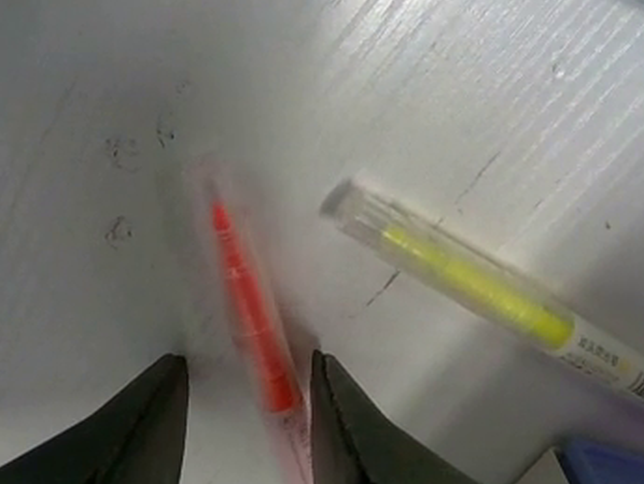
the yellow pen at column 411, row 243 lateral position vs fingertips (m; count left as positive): -0.030
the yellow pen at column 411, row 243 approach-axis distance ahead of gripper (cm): 0.7
